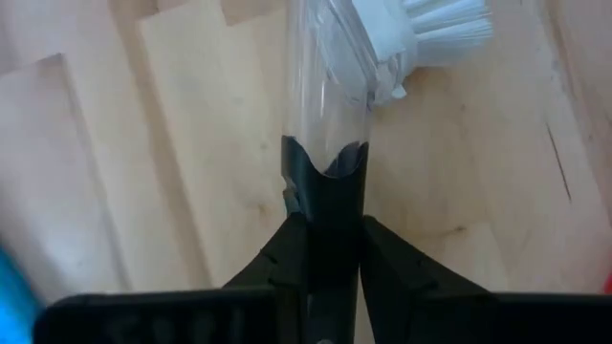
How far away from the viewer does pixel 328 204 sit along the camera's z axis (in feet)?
0.31

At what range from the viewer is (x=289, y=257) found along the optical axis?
0.237 ft

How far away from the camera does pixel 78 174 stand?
5.75 inches

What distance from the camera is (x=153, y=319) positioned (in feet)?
0.12

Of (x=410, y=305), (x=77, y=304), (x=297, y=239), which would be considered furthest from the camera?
(x=297, y=239)

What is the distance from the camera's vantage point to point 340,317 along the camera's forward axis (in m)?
0.10

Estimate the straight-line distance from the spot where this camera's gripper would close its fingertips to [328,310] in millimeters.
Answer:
27

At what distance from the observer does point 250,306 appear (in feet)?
0.12

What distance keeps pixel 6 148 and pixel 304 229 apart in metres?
0.16

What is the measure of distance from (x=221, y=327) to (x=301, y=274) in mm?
33

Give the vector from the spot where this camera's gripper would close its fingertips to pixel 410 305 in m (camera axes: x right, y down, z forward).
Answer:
(0.009, 0.006, -0.050)

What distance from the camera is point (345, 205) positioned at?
0.09 meters

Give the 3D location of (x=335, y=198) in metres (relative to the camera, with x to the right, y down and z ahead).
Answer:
(0.008, 0.007, 0.094)

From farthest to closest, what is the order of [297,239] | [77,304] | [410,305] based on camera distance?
[297,239] > [410,305] > [77,304]

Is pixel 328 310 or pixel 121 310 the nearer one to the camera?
pixel 121 310

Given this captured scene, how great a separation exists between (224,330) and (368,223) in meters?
0.07

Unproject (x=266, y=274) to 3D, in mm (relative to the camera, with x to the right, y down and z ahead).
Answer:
(-9, 21, 65)

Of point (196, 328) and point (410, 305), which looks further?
point (410, 305)

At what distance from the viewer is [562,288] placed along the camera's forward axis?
0.13 m

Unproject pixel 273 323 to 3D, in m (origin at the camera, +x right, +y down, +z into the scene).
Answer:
(-0.004, 0.018, 0.037)

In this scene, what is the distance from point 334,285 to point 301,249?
2.3cm

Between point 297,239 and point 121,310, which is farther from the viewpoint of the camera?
point 297,239

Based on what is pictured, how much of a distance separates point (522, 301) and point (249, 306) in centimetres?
3.2

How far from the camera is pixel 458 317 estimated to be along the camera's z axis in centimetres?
4.5

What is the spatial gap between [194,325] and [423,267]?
0.05m
